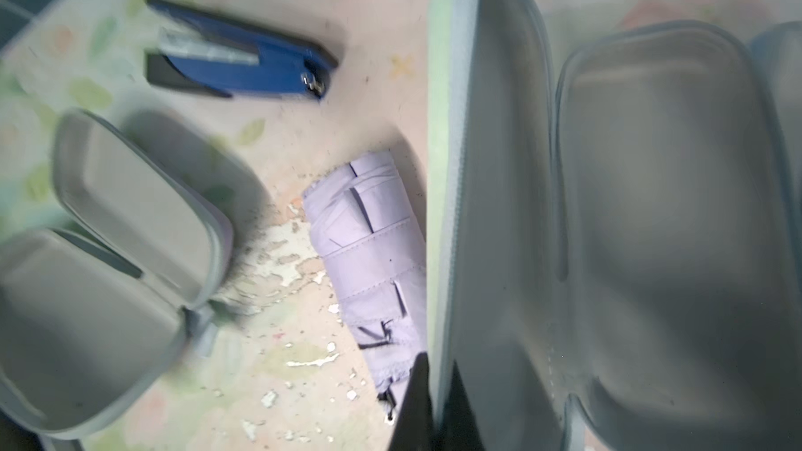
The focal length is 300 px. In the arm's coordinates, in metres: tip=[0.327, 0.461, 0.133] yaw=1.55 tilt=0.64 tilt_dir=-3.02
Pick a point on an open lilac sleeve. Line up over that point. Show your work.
Open lilac sleeve: pixel (131, 204)
Where the gripper would land: (447, 301)
Error right in the image ≈ -0.244 m
Error up in the image ≈ 0.064 m
Image right, in the arm's axes = (cos(yaw), sin(yaw)) = (cos(1.55), sin(1.55)) = (0.021, 1.000)
Image up, in the arm's axes = (-sin(yaw), cos(yaw)) = (-1.000, 0.021)
Move = error right × image right + error up × image up = -0.244 × (0.021, 1.000) + 0.064 × (-1.000, 0.021) = (-0.069, -0.243) m
Goal = tip + move = (0.327, 0.461) + (-0.069, -0.243) = (0.258, 0.218) m
Length of the move = √((-0.069)² + (-0.243)²) = 0.253 m
Lined up already (within 0.02 m)? 0.253 ≥ 0.02, so no
